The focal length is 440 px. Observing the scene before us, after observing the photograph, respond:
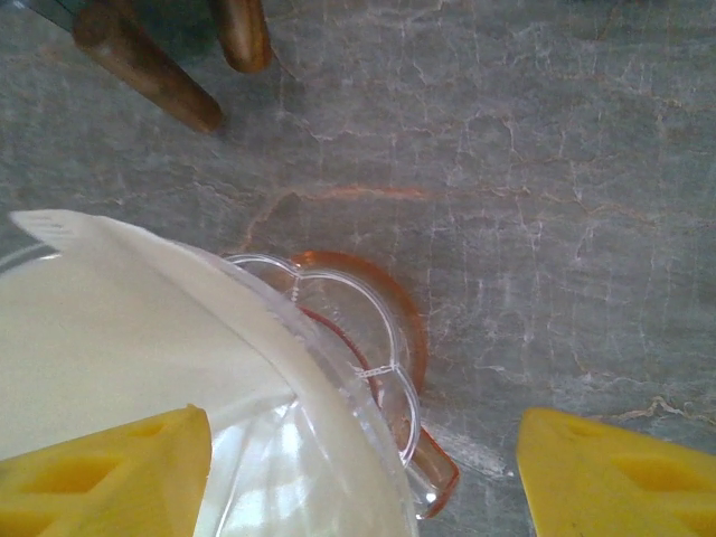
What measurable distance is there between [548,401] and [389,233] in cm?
11.8

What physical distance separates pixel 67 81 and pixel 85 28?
13.4 cm

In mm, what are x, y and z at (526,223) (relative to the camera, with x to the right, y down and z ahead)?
(82, -21, 218)

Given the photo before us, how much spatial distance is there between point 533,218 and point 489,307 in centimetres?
4.9

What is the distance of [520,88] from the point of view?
0.215m

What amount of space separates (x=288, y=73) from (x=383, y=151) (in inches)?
2.64

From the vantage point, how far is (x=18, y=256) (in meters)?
0.263

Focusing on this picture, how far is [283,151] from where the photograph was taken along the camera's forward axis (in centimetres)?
23.6

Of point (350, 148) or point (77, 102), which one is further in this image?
point (77, 102)

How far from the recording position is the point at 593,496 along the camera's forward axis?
6.5cm

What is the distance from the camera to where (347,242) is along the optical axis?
9.20 inches

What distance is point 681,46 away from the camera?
202 mm

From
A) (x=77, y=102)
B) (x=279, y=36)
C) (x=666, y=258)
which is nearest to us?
(x=666, y=258)

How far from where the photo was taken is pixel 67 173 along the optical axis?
259 mm

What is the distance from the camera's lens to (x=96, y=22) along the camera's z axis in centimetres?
14.8

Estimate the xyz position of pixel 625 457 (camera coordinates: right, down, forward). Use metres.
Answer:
(0.043, 0.031, 0.070)
